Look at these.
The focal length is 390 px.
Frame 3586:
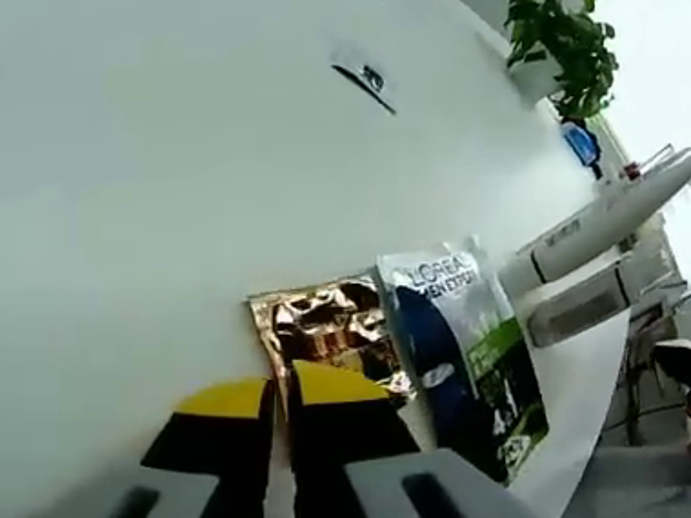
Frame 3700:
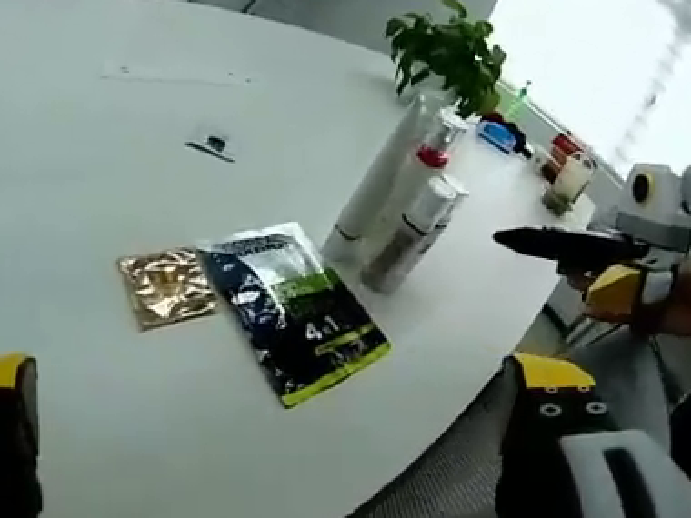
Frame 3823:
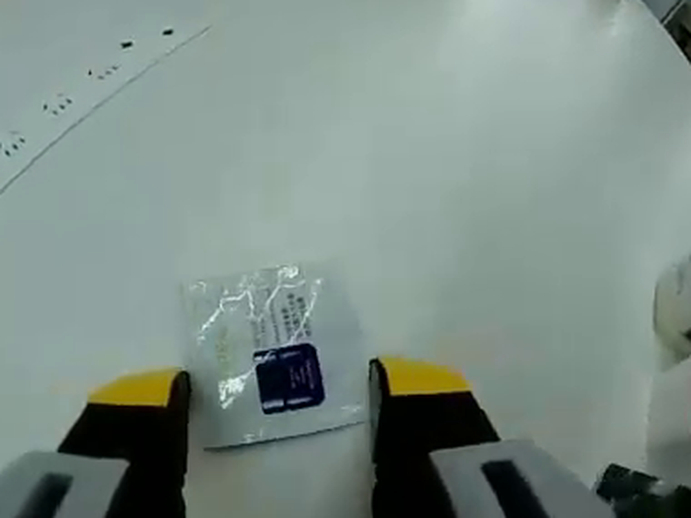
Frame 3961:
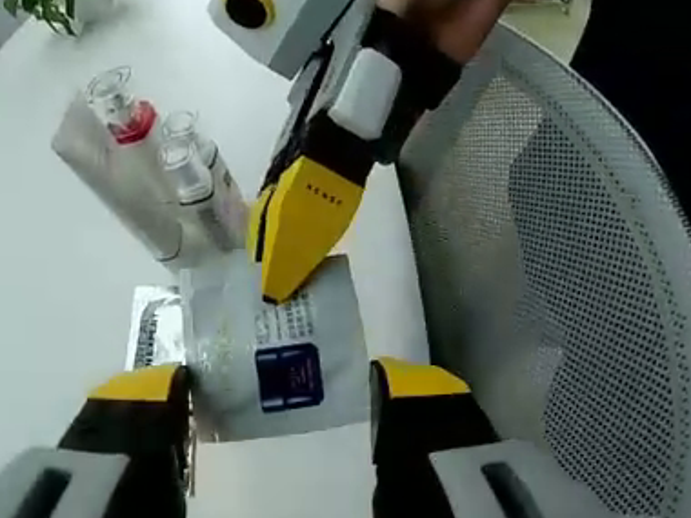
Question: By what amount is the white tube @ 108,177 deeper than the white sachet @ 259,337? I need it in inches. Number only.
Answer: 3.0

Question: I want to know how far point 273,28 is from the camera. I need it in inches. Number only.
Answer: 6.3

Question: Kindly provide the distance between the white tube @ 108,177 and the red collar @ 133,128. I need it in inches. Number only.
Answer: 2.4

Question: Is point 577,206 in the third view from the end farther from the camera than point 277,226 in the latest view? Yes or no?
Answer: Yes.

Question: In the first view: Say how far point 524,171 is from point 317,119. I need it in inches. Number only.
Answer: 13.8

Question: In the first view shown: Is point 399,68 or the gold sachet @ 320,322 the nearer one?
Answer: gold sachet @ 320,322

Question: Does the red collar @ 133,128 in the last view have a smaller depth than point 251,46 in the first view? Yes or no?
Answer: No.

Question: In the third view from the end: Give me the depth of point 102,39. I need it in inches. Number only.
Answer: 19.3

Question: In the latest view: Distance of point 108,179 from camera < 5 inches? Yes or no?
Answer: No.

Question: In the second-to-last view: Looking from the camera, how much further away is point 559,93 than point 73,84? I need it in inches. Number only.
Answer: 1.9

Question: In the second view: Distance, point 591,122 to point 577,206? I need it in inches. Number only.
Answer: 44.7

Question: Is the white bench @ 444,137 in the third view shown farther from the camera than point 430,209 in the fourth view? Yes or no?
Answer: No.

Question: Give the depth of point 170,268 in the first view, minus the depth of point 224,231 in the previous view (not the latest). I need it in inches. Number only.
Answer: -1.2

